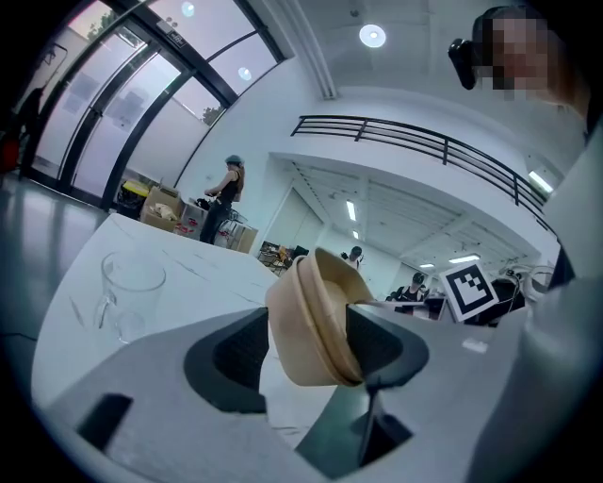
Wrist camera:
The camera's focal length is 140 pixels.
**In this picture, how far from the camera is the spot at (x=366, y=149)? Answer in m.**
Roughly 1.94 m from the viewpoint.

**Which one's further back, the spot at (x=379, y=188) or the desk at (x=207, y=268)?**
The spot at (x=379, y=188) is farther.

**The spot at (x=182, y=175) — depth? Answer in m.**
Approximately 1.83 m.

